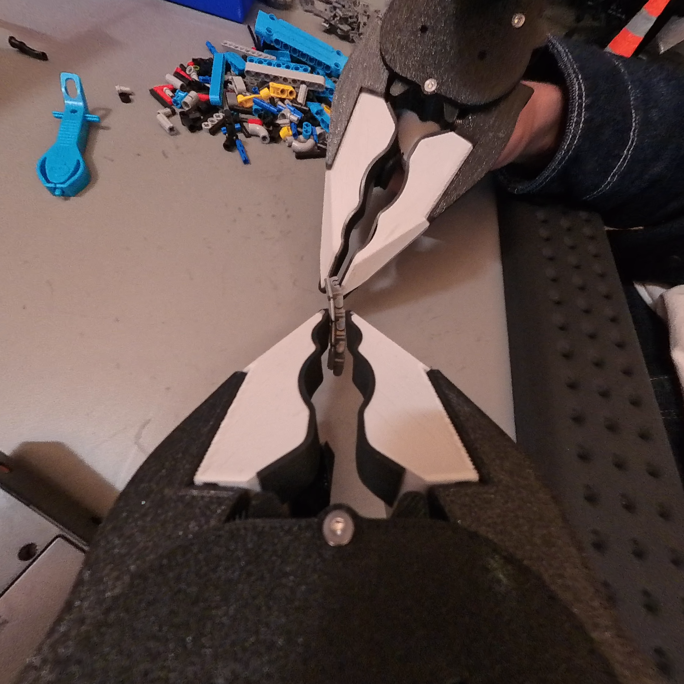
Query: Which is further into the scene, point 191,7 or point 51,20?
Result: point 191,7
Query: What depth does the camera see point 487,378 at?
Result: approx. 198 millimeters
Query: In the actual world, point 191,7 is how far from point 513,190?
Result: approx. 389 millimeters
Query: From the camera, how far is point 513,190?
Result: approx. 259 millimeters
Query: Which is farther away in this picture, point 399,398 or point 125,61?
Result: point 125,61
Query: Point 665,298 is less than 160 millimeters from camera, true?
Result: no
